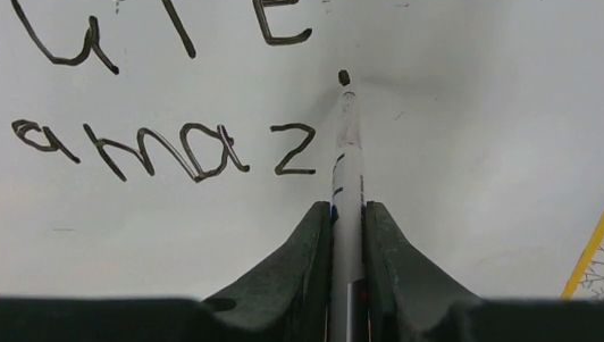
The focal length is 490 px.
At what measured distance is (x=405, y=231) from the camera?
25.7 cm

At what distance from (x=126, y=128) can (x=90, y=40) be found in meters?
0.042

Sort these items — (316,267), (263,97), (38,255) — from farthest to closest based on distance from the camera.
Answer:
(38,255) → (263,97) → (316,267)

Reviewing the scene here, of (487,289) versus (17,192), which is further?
(487,289)

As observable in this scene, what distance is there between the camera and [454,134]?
8.38 inches

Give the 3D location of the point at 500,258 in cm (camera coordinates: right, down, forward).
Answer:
(11.2, 4.9, 26.9)

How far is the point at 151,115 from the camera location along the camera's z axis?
0.214 metres

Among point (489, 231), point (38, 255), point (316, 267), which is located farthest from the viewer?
point (38, 255)

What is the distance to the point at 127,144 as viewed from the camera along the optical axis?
0.742 ft

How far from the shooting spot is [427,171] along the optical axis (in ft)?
0.746

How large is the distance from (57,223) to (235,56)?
0.463 feet

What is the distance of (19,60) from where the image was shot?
0.199 m

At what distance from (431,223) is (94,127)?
0.166 m

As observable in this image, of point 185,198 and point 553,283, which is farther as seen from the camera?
point 553,283

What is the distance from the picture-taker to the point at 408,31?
18.1cm

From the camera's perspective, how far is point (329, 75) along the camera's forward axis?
0.196 metres

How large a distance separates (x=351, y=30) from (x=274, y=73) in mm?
36

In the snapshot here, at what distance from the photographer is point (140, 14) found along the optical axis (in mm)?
183

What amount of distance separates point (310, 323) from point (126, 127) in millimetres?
167

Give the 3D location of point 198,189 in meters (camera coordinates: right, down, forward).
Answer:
(-0.049, 0.008, 0.243)

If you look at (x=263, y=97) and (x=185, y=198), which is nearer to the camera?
(x=263, y=97)

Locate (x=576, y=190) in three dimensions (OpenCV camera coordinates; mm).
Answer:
(136, 10, 232)
